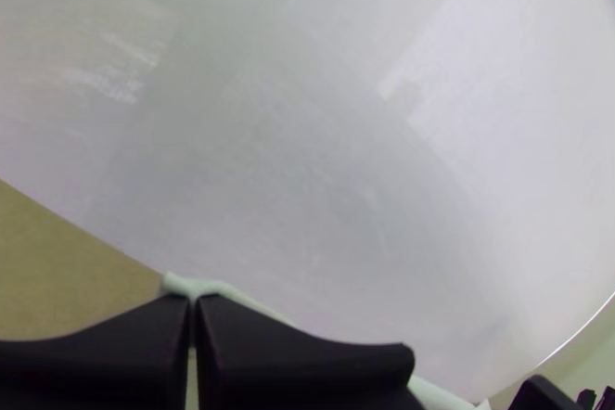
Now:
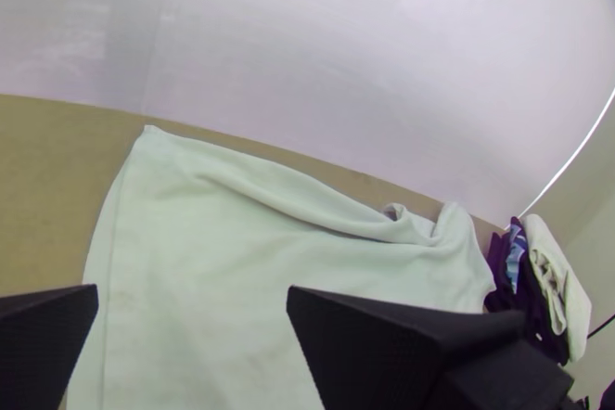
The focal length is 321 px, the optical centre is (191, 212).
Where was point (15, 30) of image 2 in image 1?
[14, 33]
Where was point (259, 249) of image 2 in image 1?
out of view
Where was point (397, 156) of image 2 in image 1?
[439, 341]
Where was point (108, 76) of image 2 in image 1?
[129, 162]
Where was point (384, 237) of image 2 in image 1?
out of view
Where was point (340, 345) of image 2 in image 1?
on the gripper
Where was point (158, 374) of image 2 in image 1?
out of view
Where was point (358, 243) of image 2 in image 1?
out of view
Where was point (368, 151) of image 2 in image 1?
[415, 336]
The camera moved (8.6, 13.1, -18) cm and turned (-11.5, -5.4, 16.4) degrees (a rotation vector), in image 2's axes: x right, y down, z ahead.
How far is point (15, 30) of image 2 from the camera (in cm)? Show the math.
In image 1: (14, 33)
Lens distortion: too large to triangulate
Estimated depth ≈ 41.9 cm
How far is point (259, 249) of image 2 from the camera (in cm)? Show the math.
In image 1: out of view, so can't triangulate
Estimated depth ≈ 32.2 cm
